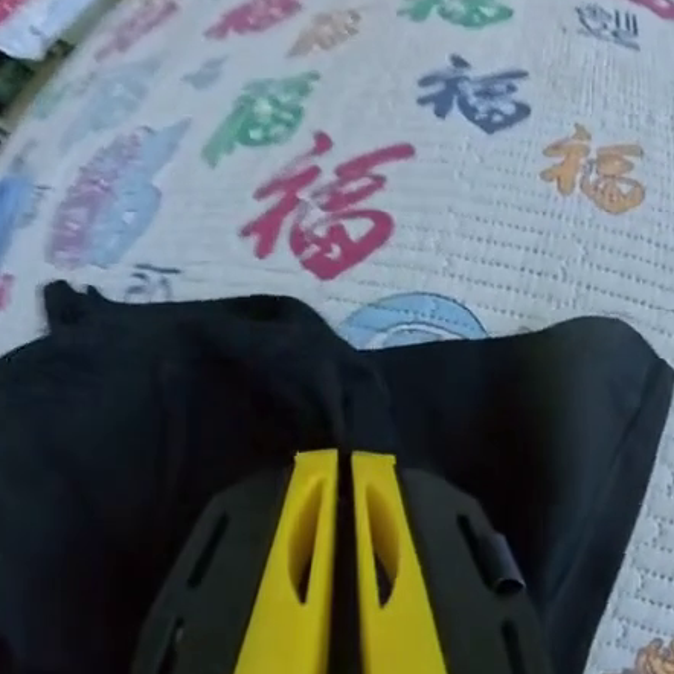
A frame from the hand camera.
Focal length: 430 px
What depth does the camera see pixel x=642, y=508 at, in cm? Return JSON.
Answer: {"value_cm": 18.0}
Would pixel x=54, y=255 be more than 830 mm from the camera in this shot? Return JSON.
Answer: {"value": false}
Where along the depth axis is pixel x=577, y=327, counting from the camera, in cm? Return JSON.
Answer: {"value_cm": 21.8}
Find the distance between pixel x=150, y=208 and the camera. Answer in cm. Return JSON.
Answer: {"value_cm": 40.0}
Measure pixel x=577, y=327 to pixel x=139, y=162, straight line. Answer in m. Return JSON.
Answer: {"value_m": 0.454}
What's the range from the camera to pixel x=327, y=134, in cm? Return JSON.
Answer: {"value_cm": 34.6}
